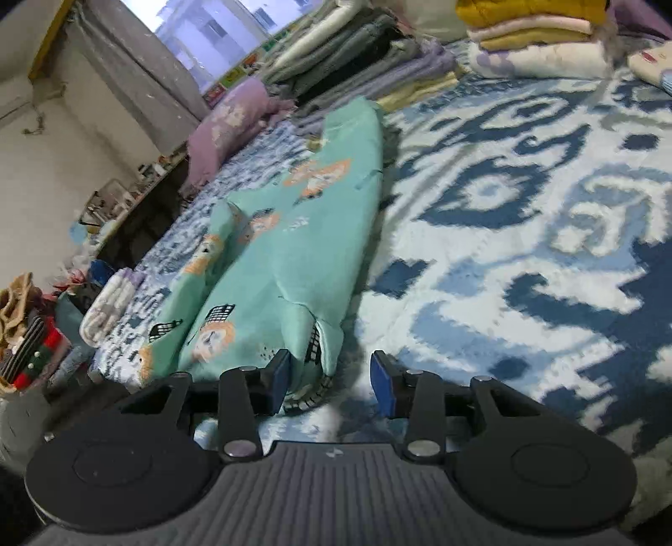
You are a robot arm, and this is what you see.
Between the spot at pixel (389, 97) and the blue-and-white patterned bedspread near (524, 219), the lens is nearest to the blue-and-white patterned bedspread near (524, 219).
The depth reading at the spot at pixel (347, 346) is 0.178 meters.
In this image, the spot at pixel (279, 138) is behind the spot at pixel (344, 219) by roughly 0.622 meters.
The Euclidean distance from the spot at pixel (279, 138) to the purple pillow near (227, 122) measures 0.569 meters.
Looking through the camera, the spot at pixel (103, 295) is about 0.643 meters away.
